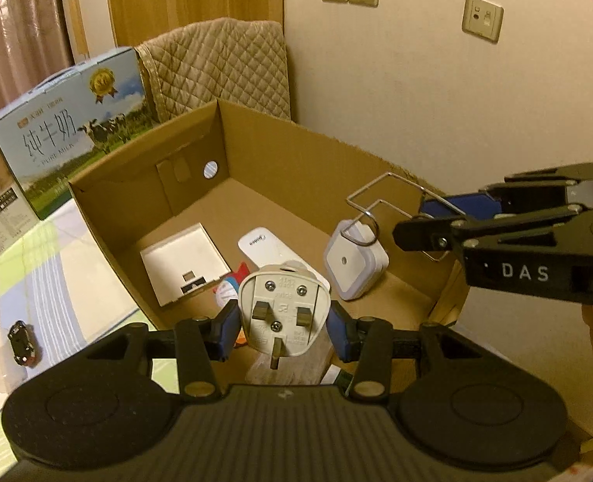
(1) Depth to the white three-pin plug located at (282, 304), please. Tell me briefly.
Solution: Roughly 14.5 cm.
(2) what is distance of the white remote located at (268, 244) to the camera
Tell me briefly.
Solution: Around 32.3 cm.
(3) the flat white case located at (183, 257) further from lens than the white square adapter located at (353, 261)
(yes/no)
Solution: yes
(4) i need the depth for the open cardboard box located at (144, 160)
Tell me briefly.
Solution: Maybe 28.7 cm.
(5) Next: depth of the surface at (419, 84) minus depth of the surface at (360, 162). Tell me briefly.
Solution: Looks like 32.7 cm.
